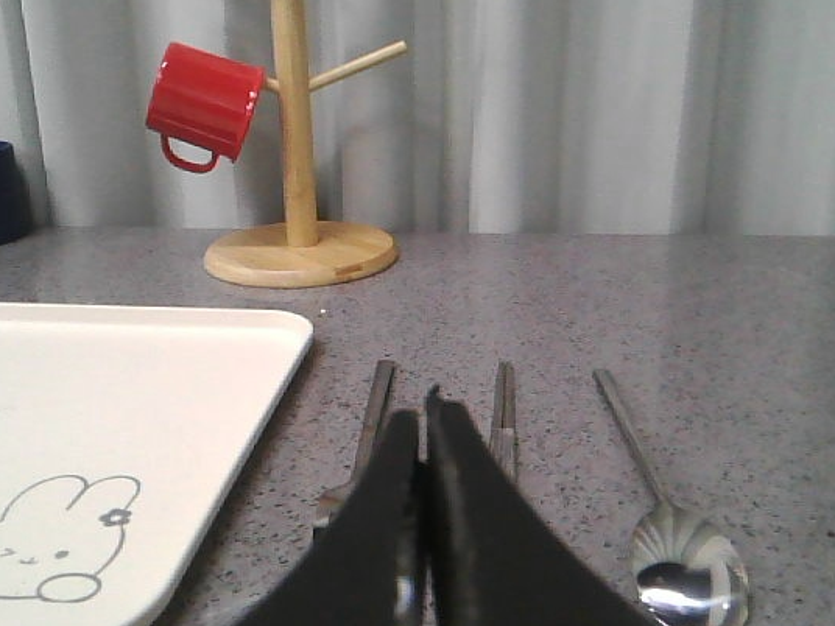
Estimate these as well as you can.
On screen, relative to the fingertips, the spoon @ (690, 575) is lower.
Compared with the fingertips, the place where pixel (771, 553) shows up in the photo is lower.
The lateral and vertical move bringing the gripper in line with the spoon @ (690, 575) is 0.087 m right and 0.117 m down.
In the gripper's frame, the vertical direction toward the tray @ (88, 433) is down.
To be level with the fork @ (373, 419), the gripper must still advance 0.213 m.
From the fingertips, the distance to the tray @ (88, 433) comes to 0.284 m.
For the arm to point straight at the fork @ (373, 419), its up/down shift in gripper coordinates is 0.130 m down.
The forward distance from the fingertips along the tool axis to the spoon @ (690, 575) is 0.103 m.
